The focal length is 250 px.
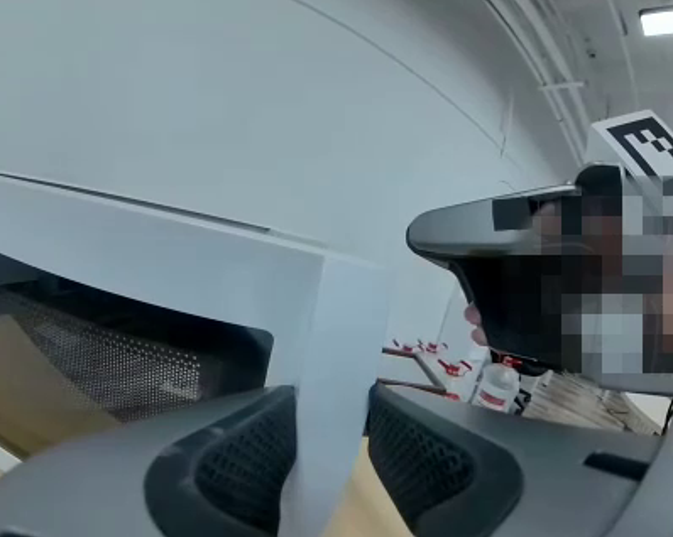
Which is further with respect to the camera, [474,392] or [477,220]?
[474,392]

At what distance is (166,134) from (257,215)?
1.780 feet

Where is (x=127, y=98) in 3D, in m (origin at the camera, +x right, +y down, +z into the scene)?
(-0.876, -0.712, 0.769)

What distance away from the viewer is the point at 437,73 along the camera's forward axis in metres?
1.477

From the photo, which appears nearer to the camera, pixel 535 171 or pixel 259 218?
pixel 259 218

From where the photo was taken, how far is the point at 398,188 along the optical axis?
4.903 ft

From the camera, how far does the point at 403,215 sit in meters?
1.550

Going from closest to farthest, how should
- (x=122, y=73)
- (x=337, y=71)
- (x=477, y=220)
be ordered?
(x=477, y=220) → (x=122, y=73) → (x=337, y=71)

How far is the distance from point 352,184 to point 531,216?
4.258 ft

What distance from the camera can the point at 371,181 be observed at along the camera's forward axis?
1397 millimetres

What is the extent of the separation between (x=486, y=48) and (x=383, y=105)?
1558 mm

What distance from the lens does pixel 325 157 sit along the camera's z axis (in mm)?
1244

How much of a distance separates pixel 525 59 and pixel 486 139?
79.8 centimetres

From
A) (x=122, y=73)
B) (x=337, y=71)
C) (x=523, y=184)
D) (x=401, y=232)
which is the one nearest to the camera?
(x=122, y=73)

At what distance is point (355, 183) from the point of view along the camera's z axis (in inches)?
53.36

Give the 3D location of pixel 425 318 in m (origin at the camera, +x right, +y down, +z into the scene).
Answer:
(0.661, 0.374, 1.840)

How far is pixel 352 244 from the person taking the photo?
1419mm

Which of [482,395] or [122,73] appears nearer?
[122,73]

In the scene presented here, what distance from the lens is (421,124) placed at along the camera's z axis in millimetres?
1490

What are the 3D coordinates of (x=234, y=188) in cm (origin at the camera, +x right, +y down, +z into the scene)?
(-45.9, -36.1, 107.3)

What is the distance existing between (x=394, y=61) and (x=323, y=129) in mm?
727

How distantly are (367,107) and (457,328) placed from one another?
1641 millimetres

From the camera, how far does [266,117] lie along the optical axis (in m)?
1.067
